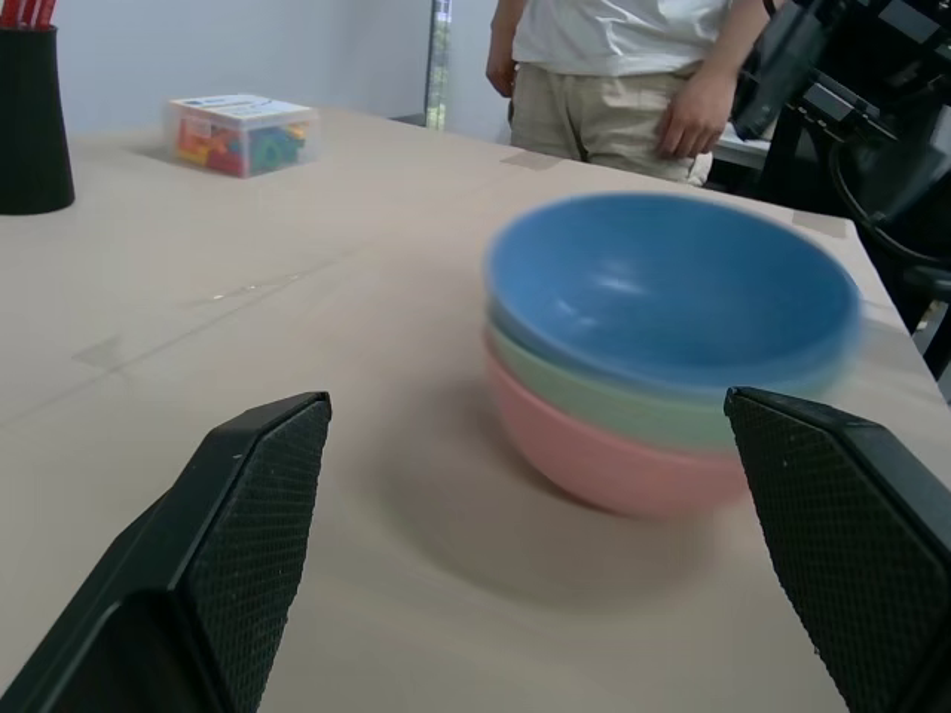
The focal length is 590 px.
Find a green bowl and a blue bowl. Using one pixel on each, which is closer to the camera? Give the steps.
Green bowl: pixel (648, 419), depth ≈ 18.3 cm
Blue bowl: pixel (612, 303), depth ≈ 28.3 cm
Compare the depths: 18.3 < 28.3
Answer: green bowl
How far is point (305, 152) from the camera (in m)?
0.660
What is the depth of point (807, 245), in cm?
24.3
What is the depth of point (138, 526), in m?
0.063
